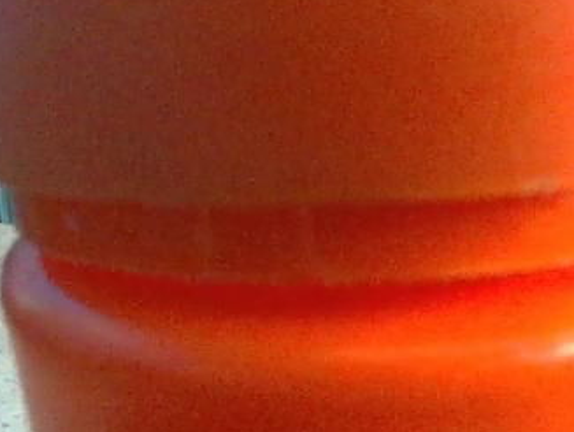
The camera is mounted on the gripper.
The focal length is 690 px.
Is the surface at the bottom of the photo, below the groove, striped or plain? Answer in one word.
Plain
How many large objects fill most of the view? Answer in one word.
One
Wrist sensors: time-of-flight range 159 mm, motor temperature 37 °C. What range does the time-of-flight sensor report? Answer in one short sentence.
The time-of-flight sensor reports a range of 159 mm.
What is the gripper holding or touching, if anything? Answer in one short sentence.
No gripper is visible in the photo, so nothing can be seen being held or touched by it.
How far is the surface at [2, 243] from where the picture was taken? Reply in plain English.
The camera is 0.703 m from the surface at [2, 243].
